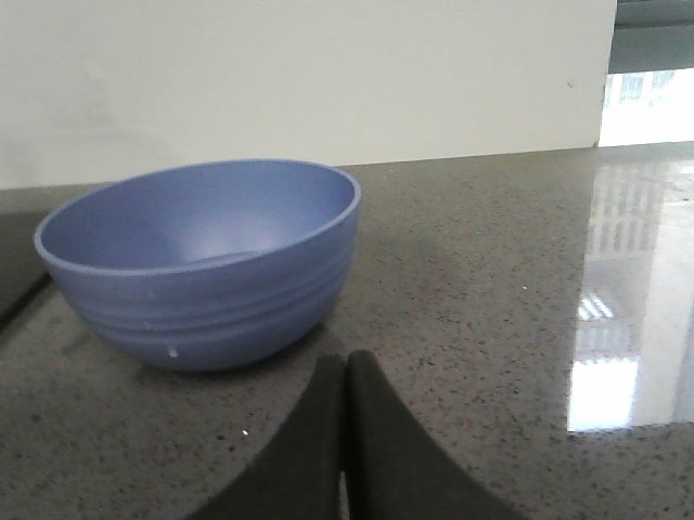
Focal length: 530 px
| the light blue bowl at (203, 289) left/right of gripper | Left |
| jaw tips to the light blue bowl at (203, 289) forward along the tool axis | 79 mm |
